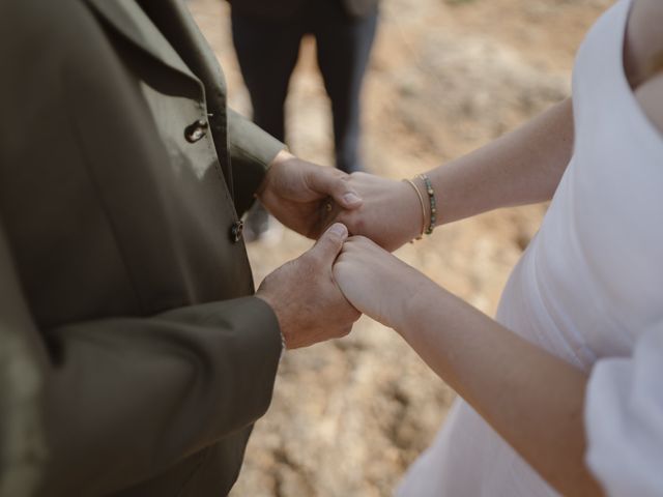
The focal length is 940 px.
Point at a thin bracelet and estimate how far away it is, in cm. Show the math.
Position in the image: (423, 206)
Edges: (410, 179), (423, 236)
Size in the image = √((423 − 410)² + (236 − 179)²) = 58 px
Actual size ≈ 6.3 cm
Depth = focal length × actual size / size in the image = 940 × 6.3 / 58 = 102.1 cm
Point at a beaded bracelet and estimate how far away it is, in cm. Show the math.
Position in the image: (431, 202)
Edges: (427, 176), (432, 232)
Size in the image = √((432 − 427)² + (232 − 176)²) = 56 px
Actual size ≈ 6.1 cm
Depth = focal length × actual size / size in the image = 940 × 6.1 / 56 = 102.4 cm
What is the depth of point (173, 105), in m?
0.819
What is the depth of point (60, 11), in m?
0.722
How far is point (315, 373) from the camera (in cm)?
142.6
